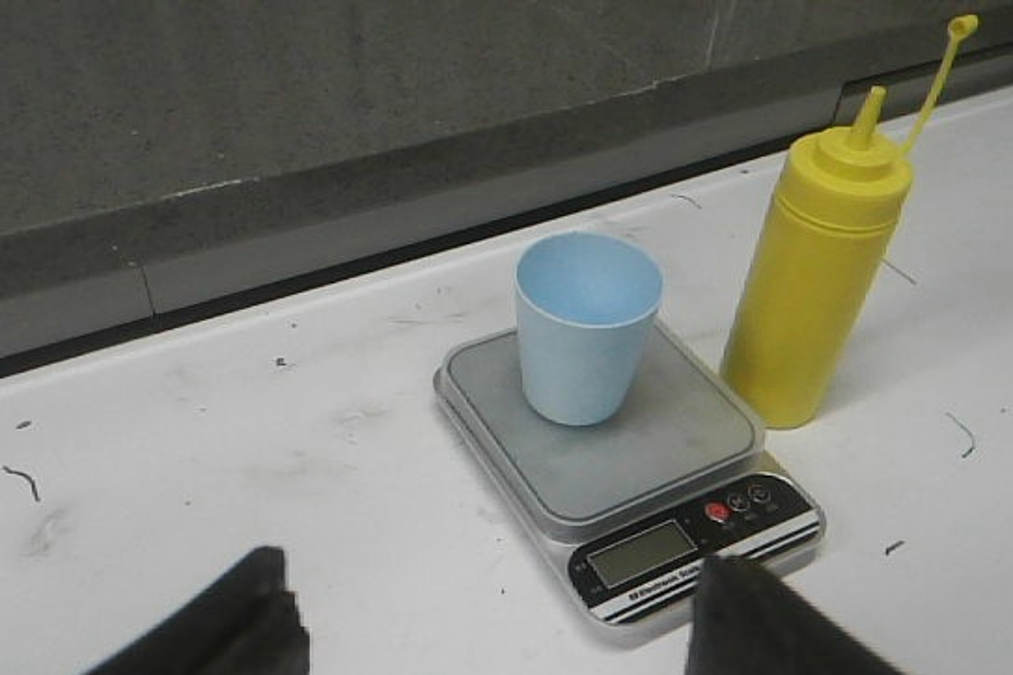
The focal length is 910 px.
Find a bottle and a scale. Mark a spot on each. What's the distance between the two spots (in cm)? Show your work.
Bottle: at (846, 181), depth ≈ 44.2 cm
Scale: at (625, 498), depth ≈ 46.3 cm
Difference across the image ≈ 18.6 cm
Depth difference = 46.3 - 44.2 = 2.1 cm
Total distance = √(difference across the image² + depth difference²) = √(18.6² + 2.1²) = 18.7 cm
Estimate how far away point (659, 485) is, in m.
0.470
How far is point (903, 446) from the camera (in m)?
0.547
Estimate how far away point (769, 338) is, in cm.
51.2
